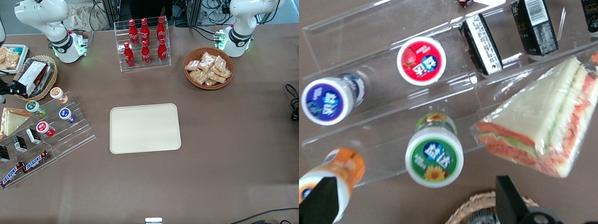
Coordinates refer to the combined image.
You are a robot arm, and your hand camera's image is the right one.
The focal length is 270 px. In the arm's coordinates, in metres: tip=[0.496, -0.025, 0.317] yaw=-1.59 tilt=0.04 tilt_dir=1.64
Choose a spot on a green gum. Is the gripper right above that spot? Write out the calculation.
Green gum: pixel (434, 153)
Spot straight below the gripper: (431, 128)
Offset right in the picture ≈ 0.003 m
Offset up in the picture ≈ -0.022 m
Picture right, in the arm's axes = (cos(yaw), sin(yaw)) = (cos(-1.59), sin(-1.59)) = (-0.019, -1.000)
Picture up, in the arm's axes = (-sin(yaw), cos(yaw)) = (1.000, -0.019)
Move = offset right * picture right + offset up * picture up = 0.003 * (-0.019, -1.000) + (-0.022) * (1.000, -0.019) = (-0.022, -0.003) m
Target = tip + move = (0.496, -0.025) + (-0.022, -0.003) = (0.474, -0.028) m
Distance to move = sqrt((-0.022)^2 + (-0.003)^2) = 0.022 m
Lined up (within 0.02 m)? 0.022 >= 0.02, so no
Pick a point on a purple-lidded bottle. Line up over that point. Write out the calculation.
Purple-lidded bottle: pixel (328, 100)
Spot straight below the gripper: (431, 128)
Offset right in the picture ≈ -0.120 m
Offset up in the picture ≈ 0.018 m
Picture right, in the arm's axes = (cos(yaw), sin(yaw)) = (cos(-1.59), sin(-1.59)) = (-0.019, -1.000)
Picture up, in the arm's axes = (-sin(yaw), cos(yaw)) = (1.000, -0.019)
Move = offset right * picture right + offset up * picture up = -0.120 * (-0.019, -1.000) + 0.018 * (1.000, -0.019) = (0.020, 0.120) m
Target = tip + move = (0.496, -0.025) + (0.020, 0.120) = (0.516, 0.095) m
Distance to move = sqrt(0.020^2 + 0.120^2) = 0.122 m
Already lined up (within 0.02 m)? 0.122 >= 0.02, so no
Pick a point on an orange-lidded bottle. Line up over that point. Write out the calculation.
Orange-lidded bottle: pixel (346, 165)
Spot straight below the gripper: (431, 128)
Offset right in the picture ≈ -0.099 m
Offset up in the picture ≈ -0.054 m
Picture right, in the arm's axes = (cos(yaw), sin(yaw)) = (cos(-1.59), sin(-1.59)) = (-0.019, -1.000)
Picture up, in the arm's axes = (-sin(yaw), cos(yaw)) = (1.000, -0.019)
Move = offset right * picture right + offset up * picture up = -0.099 * (-0.019, -1.000) + (-0.054) * (1.000, -0.019) = (-0.052, 0.100) m
Target = tip + move = (0.496, -0.025) + (-0.052, 0.100) = (0.444, 0.075) m
Distance to move = sqrt((-0.052)^2 + 0.100^2) = 0.113 m
Already lined up (within 0.02 m)? 0.113 >= 0.02, so no
